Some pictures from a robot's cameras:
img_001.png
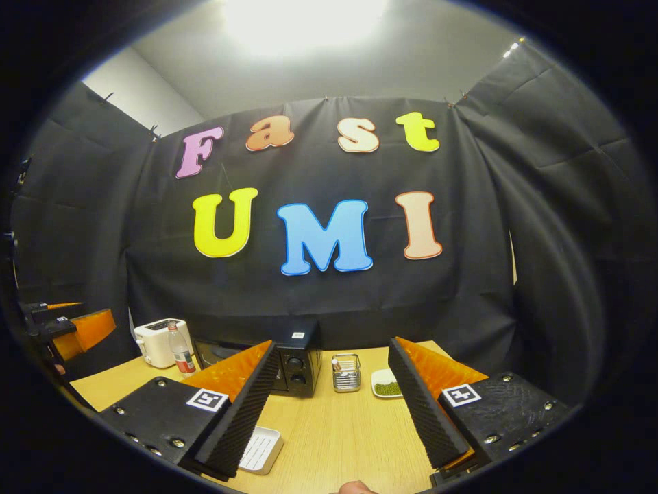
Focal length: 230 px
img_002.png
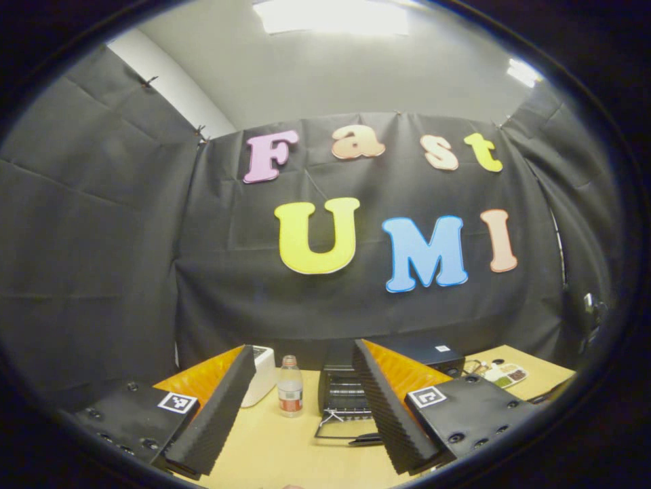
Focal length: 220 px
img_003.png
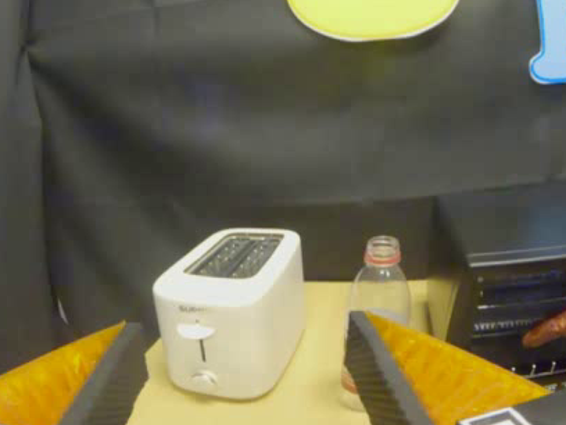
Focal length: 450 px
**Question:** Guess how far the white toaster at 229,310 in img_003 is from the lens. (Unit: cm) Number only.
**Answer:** 46.1

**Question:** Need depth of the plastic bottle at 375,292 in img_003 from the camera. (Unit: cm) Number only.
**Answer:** 42.3

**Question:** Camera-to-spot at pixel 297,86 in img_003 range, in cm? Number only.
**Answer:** 72.3

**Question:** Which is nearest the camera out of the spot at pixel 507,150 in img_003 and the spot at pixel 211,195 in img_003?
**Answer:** spot at pixel 507,150 in img_003

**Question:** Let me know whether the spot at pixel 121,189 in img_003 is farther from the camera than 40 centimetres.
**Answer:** Yep

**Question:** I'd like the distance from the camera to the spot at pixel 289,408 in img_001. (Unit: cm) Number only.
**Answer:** 38.4

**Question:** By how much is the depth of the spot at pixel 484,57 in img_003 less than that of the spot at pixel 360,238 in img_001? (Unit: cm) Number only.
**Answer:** 15.0

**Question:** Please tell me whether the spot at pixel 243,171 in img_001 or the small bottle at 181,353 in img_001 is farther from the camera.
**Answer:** spot at pixel 243,171 in img_001

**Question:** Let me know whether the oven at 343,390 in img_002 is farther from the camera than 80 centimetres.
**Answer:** Nope

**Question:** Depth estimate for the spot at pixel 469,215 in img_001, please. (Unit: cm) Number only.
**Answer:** 76.8

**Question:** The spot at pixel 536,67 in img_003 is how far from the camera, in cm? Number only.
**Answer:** 64.2

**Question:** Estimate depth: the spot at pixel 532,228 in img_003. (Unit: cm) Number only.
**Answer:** 46.1

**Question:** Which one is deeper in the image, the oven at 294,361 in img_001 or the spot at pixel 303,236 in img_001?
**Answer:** spot at pixel 303,236 in img_001

